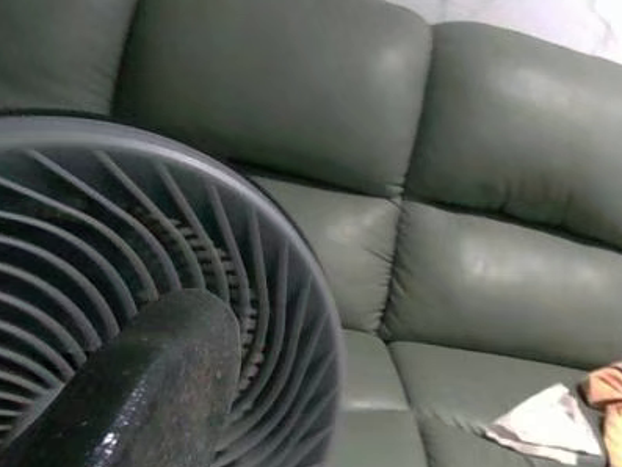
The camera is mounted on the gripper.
(1) the depth at the surface at column 336, row 331?
A. 7.4 cm B. 31.3 cm C. 12.0 cm D. 19.3 cm
Solution: B
(2) the depth at the surface at column 96, row 152?
A. 18.1 cm B. 12.7 cm C. 36.6 cm D. 25.7 cm
Solution: D
(3) the depth at the surface at column 569, row 453?
A. 40.0 cm B. 81.2 cm C. 28.0 cm D. 57.0 cm
Solution: B
(4) the depth at the surface at column 60, row 364?
A. 39.8 cm B. 24.9 cm
Solution: B
